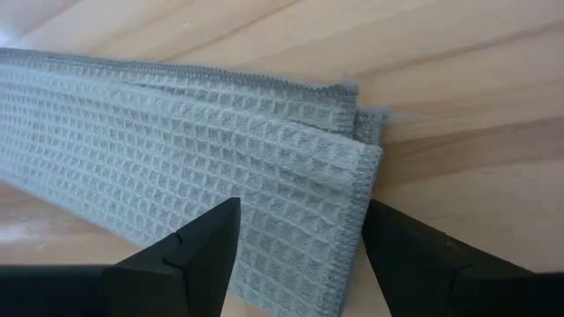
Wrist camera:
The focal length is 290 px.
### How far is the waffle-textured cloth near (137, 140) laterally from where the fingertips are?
I'd say 8.5 cm to the left.

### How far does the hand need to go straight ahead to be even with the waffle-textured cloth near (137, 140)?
The waffle-textured cloth near (137, 140): 4.5 cm.

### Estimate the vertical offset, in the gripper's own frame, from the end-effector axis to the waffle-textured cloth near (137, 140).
1.3 cm up.

